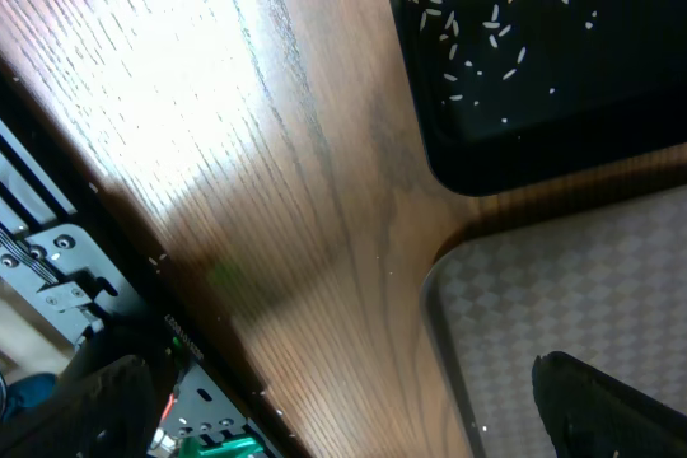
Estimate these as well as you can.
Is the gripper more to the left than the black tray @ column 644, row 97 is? Yes.
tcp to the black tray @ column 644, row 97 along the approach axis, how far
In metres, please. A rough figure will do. It's 0.13 m.
